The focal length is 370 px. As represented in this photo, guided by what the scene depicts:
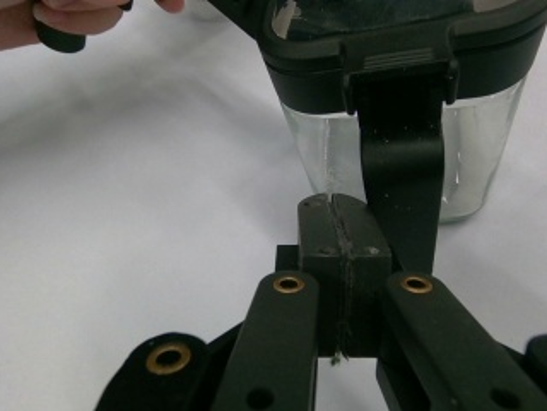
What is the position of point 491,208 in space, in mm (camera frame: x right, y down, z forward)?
(87, 1, 142)

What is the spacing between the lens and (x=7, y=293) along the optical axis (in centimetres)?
19.4

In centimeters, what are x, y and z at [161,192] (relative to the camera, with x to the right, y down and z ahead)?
(-5.9, -0.7, 20.2)

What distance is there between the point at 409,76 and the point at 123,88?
0.237 meters

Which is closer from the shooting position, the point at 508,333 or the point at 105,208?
the point at 508,333

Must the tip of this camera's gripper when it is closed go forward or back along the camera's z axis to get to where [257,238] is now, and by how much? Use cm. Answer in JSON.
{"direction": "forward", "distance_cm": 5.7}

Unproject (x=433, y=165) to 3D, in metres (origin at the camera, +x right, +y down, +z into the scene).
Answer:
(0.035, -0.009, 0.078)

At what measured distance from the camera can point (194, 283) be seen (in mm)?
165

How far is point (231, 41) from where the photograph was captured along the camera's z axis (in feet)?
0.870

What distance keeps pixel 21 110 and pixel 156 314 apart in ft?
0.748

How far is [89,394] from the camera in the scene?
0.151 meters

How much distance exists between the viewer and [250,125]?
0.692ft

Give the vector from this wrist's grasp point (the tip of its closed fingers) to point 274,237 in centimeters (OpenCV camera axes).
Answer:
(-1.6, 0.8, 5.4)

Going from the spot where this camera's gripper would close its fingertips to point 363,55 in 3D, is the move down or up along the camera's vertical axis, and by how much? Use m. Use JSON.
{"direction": "up", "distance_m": 0.044}

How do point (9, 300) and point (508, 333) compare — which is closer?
point (508, 333)

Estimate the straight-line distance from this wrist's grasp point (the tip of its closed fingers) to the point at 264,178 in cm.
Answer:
8.0

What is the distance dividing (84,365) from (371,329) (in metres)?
0.134

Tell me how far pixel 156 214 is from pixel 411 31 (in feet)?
0.488

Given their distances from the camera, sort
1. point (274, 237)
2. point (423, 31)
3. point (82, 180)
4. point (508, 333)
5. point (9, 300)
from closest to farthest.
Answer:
point (423, 31) < point (508, 333) < point (274, 237) < point (9, 300) < point (82, 180)

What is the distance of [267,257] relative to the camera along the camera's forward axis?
16.1 cm

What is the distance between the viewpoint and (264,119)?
0.210 metres

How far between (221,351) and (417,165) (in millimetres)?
54

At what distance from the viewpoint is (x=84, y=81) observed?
0.293m

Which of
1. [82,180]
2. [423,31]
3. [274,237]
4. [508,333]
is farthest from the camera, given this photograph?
[82,180]

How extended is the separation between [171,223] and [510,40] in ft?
0.512

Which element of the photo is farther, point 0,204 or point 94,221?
point 0,204

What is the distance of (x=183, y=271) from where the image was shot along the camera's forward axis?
170 mm
